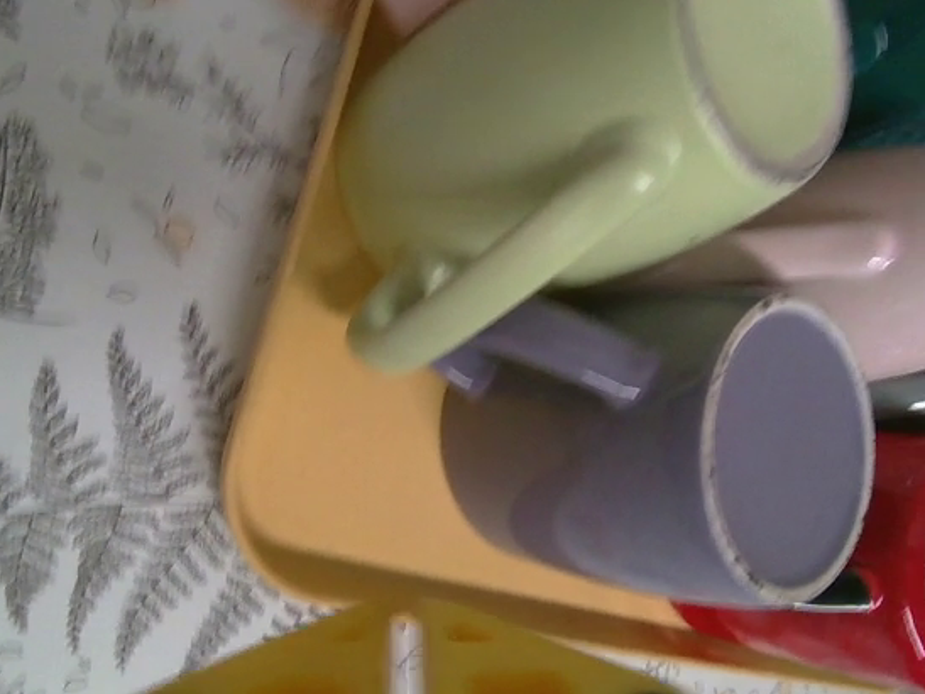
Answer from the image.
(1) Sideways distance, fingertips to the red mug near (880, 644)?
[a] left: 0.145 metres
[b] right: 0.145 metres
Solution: [b]
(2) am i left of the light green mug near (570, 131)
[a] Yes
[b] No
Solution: [a]
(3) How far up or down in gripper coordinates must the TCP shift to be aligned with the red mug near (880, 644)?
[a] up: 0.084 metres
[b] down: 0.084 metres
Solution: [b]
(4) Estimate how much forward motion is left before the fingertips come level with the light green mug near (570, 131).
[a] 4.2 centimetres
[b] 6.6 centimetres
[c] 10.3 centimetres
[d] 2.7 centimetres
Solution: [b]
